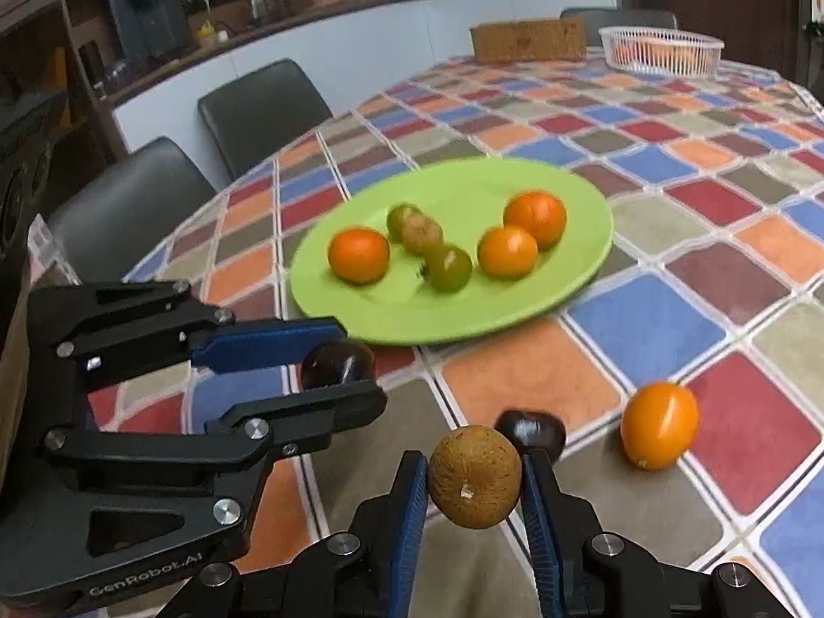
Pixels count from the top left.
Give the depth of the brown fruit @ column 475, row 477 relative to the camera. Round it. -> The brown fruit @ column 475, row 477 sits about 10 cm away.
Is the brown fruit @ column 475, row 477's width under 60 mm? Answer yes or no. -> yes
